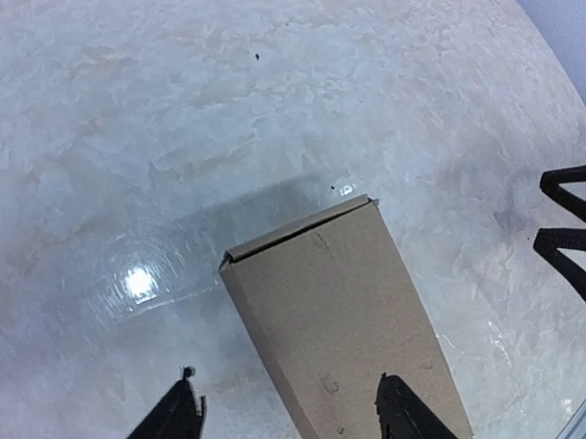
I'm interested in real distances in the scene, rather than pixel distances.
How distant is the point at <430, 230> from the point at <237, 255>? 6.8 inches
Distance from camera to the point at <458, 191>: does it exceed 9 inches? (yes/no) Yes
How far is the point at <585, 317> to the point at <458, 191>? 9.4 inches
Identify the one closer to the camera: the point at <430, 230> or the point at <563, 139>. The point at <430, 230>
Quick sanity check: the point at <576, 136> more than 8 inches out from the camera? (yes/no) Yes
Is the point at <194, 332> nearer to the point the photo was taken from than the point at <585, 317>? (yes/no) Yes
Camera distance of the point at <237, 255>? 7.2 inches
